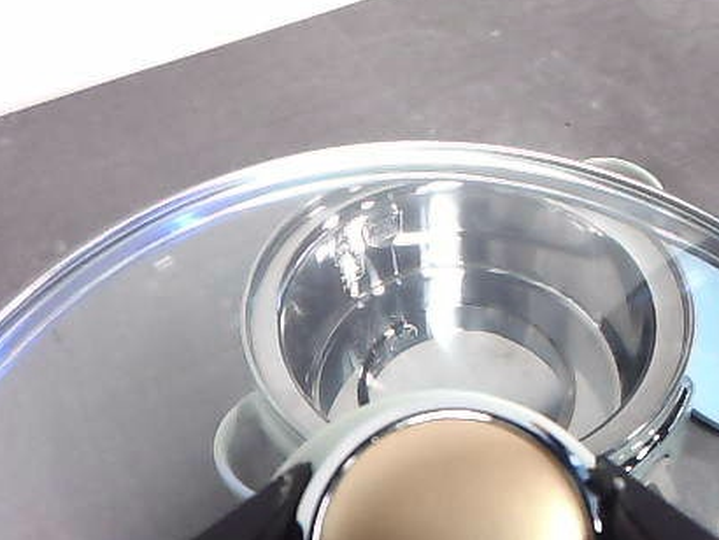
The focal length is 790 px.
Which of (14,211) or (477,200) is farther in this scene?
(14,211)

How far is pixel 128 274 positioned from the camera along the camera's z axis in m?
0.188

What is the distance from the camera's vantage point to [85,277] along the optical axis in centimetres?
18.1

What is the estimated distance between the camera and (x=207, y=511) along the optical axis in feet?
1.627

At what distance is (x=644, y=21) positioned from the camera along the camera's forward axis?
823 mm

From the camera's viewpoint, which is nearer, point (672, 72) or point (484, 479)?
point (484, 479)

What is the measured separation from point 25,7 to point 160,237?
66.8cm

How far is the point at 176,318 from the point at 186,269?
41 millimetres

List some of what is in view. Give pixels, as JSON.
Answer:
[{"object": "glass lid", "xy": [90, 412]}, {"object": "steamer", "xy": [465, 316]}]

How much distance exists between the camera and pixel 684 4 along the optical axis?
83.7cm

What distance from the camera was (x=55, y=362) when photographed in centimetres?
59.6

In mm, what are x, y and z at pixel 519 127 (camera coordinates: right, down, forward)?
(147, -131, 729)

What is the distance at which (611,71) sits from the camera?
0.772m

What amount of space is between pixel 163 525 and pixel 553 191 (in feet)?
1.264

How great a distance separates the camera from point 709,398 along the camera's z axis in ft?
1.649

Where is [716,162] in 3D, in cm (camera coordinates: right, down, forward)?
(30.8, -9.4, 66.9)

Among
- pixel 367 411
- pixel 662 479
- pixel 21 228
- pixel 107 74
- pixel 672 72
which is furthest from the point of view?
pixel 107 74

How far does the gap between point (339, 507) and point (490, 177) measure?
0.370ft
